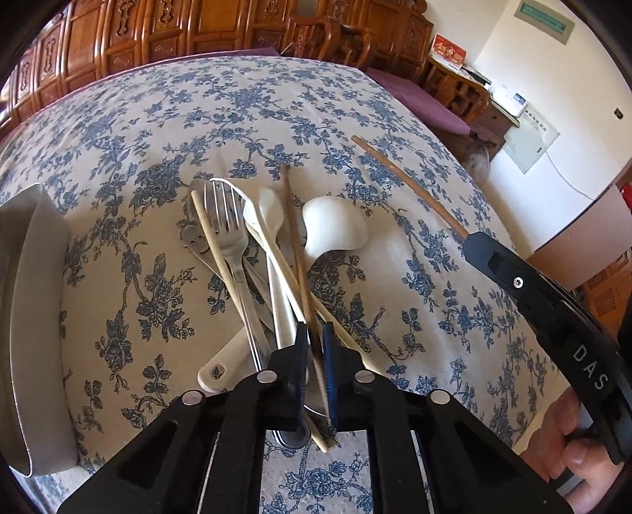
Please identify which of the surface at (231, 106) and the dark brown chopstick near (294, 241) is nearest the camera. That would be the dark brown chopstick near (294, 241).
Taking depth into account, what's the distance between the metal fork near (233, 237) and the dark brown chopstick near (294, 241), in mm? They're about 43 millimetres apart.
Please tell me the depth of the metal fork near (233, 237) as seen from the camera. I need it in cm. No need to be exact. 16 centimetres, roughly.
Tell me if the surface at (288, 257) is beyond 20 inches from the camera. No
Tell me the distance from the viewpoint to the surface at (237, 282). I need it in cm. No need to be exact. Its depth is about 14 centimetres.
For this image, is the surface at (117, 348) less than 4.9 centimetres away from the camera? No
